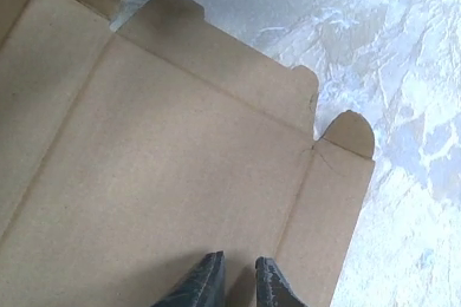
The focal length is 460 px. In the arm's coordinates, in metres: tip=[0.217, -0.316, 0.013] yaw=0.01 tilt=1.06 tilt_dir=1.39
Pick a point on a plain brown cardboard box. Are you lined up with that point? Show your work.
Plain brown cardboard box: pixel (66, 158)
Where the gripper would land if it went straight down: (233, 267)
Error right in the image ≈ -0.054 m
Error up in the image ≈ 0.032 m
Image right, in the arm's axes = (cos(yaw), sin(yaw)) = (cos(0.01), sin(0.01)) = (1.000, 0.010)
Image up, in the arm's axes = (-sin(yaw), cos(yaw)) = (-0.010, 1.000)
Move = error right * image right + error up * image up = -0.054 * (1.000, 0.010) + 0.032 * (-0.010, 1.000) = (-0.054, 0.031) m
Goal = tip + move = (0.217, -0.316) + (-0.054, 0.031) = (0.163, -0.285) m
Distance to move = sqrt((-0.054)^2 + 0.031^2) = 0.062 m
Lined up (within 0.02 m)? 0.062 >= 0.02, so no
